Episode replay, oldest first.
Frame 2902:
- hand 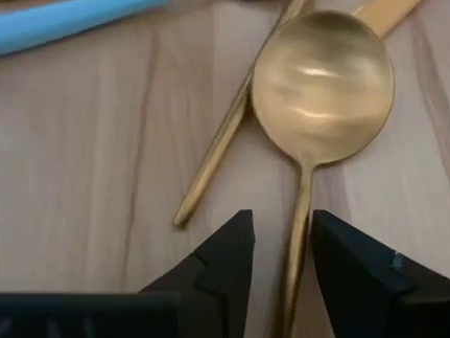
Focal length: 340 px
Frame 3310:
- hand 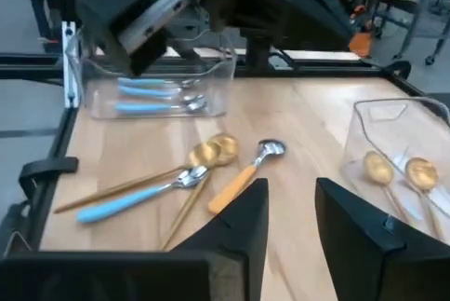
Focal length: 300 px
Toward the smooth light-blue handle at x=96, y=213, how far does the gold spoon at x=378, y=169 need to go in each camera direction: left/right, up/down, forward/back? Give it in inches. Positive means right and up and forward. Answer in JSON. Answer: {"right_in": -14.0, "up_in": -1.3, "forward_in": -4.9}
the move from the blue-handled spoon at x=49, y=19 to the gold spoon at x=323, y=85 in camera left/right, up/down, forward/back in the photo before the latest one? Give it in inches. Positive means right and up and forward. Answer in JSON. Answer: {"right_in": 4.2, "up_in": -1.2, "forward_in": -0.6}
